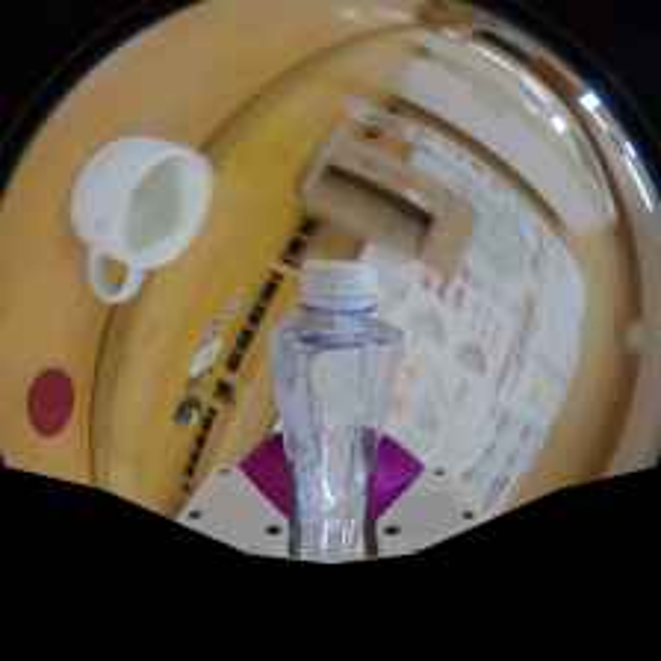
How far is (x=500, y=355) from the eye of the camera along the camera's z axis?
76.8 centimetres

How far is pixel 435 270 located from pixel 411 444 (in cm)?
53.4

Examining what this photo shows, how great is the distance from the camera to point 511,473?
2.602 ft

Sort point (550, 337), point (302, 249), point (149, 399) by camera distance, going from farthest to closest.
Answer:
1. point (550, 337)
2. point (302, 249)
3. point (149, 399)

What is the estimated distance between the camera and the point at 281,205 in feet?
1.50

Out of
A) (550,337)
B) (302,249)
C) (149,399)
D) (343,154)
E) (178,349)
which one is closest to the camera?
(149,399)

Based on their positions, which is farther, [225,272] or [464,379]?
[464,379]

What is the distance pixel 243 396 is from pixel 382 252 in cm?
58.1

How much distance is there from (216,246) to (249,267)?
16.9 centimetres

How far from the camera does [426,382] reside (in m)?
0.74

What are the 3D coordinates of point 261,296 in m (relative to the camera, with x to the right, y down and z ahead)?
(-0.193, -0.092, 0.695)

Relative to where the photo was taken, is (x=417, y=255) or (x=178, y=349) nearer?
(x=178, y=349)

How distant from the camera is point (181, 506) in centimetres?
67.8

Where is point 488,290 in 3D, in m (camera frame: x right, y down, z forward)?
(0.541, -0.134, 0.762)

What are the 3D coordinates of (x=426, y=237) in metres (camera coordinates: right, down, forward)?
(0.228, -0.220, 0.560)

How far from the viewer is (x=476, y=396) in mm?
759

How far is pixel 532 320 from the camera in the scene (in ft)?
2.58

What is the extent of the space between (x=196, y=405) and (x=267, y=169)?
0.46 m

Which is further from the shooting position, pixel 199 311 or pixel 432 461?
pixel 432 461

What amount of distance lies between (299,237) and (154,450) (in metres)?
0.67

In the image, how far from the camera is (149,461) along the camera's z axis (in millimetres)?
346

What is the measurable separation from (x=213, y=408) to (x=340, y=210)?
64.3 cm

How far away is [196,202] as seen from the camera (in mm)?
151
